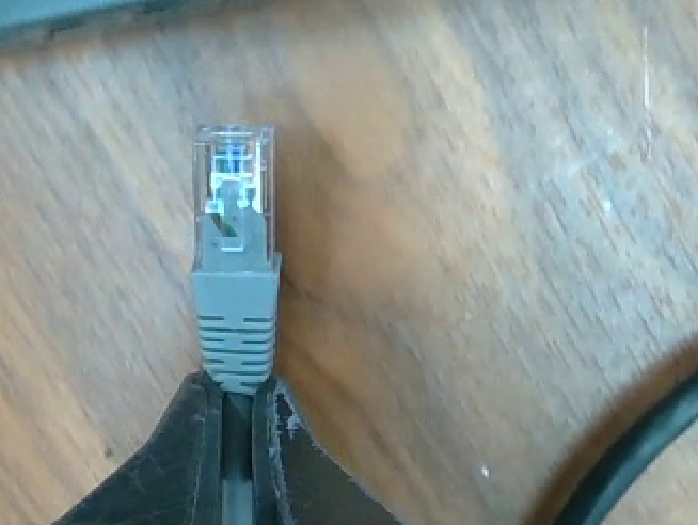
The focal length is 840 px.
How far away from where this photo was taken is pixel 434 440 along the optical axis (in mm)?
152

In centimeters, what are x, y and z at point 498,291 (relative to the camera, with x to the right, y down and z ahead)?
(2.5, 0.5, 14.6)

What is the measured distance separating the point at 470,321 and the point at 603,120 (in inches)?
1.53

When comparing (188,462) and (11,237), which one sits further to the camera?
(11,237)

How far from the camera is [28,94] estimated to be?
14.2 centimetres

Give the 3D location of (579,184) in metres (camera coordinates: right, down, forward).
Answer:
(0.037, -0.013, 0.143)

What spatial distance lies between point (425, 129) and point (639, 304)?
46mm

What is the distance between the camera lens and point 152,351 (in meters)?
0.151

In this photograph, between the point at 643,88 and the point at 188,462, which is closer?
the point at 188,462

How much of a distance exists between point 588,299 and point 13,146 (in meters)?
0.103

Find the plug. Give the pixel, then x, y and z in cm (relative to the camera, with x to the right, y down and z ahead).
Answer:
[231,242], at (-1.7, -0.3, 12.2)

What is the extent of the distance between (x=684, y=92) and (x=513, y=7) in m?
0.030

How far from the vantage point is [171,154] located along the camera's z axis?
0.471ft

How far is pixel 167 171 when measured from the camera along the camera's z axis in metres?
0.144

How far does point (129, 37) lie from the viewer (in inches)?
5.50

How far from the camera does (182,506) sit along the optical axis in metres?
0.086

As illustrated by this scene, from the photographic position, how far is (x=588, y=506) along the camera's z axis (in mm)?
145
